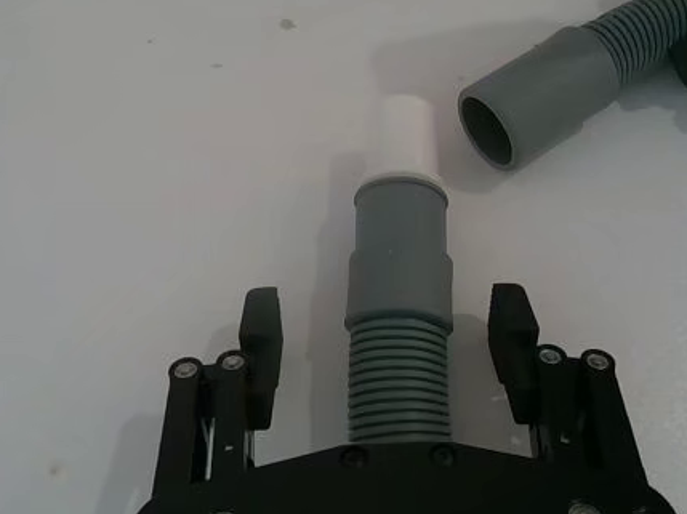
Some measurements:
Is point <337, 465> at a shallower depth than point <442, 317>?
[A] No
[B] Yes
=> [B]
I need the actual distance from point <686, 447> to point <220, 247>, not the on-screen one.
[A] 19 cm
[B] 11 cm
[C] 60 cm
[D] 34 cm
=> [B]
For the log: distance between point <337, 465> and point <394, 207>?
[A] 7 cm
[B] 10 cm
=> [A]
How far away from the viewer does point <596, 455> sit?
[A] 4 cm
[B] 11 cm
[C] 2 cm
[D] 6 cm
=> [B]
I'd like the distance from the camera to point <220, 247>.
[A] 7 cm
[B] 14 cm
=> [B]
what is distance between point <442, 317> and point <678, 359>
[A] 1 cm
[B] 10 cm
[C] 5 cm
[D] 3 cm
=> [C]
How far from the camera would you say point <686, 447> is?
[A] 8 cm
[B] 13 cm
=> [B]
